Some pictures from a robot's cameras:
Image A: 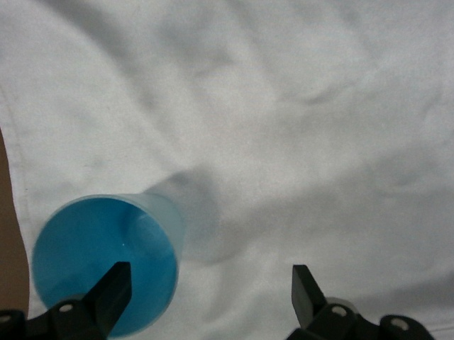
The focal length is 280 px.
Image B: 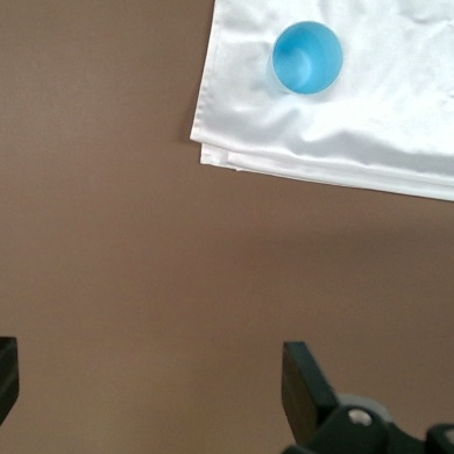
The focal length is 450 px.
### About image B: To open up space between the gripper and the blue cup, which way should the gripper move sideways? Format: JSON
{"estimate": "left"}

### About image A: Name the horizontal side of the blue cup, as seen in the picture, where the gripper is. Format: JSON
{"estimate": "right"}

